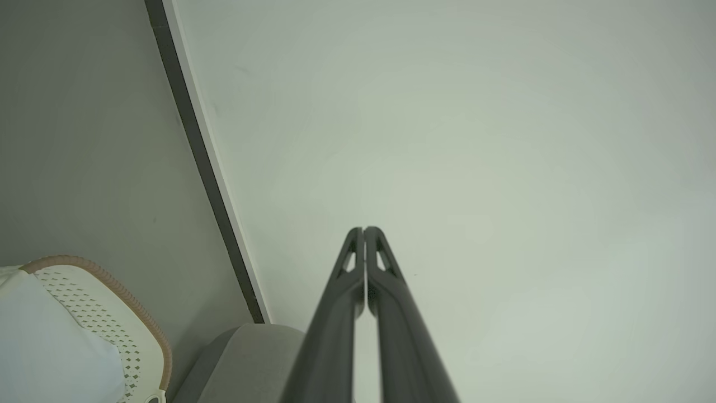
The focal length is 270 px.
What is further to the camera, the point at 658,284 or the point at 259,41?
the point at 658,284

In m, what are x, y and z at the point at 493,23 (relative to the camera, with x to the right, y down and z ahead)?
(0.279, -0.394, 0.554)

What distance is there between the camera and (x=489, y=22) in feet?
1.818

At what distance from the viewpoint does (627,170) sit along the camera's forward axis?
670mm

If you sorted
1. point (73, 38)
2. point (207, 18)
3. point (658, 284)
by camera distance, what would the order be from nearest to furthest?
point (73, 38), point (207, 18), point (658, 284)

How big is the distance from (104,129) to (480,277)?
0.986 meters

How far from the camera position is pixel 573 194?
27.98 inches

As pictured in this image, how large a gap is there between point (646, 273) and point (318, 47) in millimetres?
1144

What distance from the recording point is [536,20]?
545mm

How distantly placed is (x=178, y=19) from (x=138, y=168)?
33.7 cm

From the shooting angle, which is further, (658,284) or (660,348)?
(660,348)

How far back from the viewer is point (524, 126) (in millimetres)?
643

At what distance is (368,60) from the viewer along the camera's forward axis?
1.971ft

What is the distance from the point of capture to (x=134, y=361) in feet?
1.399

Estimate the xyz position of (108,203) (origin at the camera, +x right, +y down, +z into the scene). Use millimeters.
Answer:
(-461, -18, 485)

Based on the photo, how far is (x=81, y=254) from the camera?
43.2 cm

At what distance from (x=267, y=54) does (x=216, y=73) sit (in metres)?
0.134

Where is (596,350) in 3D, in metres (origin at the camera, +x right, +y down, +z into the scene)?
(0.873, 0.508, 0.966)

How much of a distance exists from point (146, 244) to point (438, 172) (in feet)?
2.272

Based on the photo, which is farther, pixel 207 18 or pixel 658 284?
pixel 658 284

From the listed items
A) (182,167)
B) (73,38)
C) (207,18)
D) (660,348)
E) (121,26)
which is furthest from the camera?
(660,348)

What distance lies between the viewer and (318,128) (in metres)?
0.674

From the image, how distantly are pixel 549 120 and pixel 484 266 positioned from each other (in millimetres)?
436
